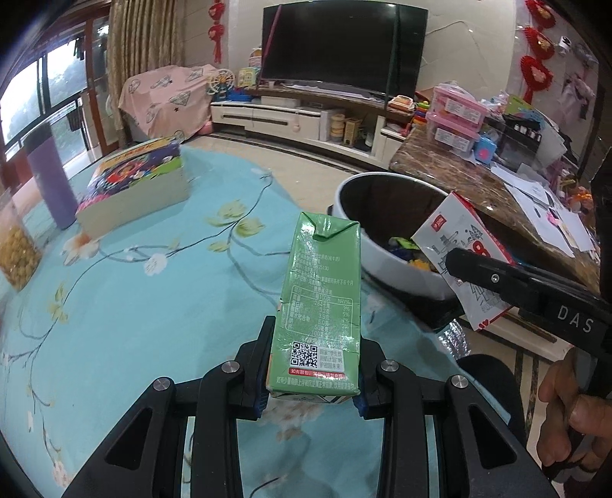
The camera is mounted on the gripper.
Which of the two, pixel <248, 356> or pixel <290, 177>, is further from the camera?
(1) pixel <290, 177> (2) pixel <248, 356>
(1) pixel <290, 177>
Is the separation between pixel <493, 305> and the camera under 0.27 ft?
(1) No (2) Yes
(1) No
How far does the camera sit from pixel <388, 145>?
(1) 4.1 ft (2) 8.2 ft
(1) 4.1 ft
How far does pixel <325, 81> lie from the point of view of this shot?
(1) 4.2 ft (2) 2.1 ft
(1) 4.2 ft
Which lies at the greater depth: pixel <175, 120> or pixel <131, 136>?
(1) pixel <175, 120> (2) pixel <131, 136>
(2) pixel <131, 136>
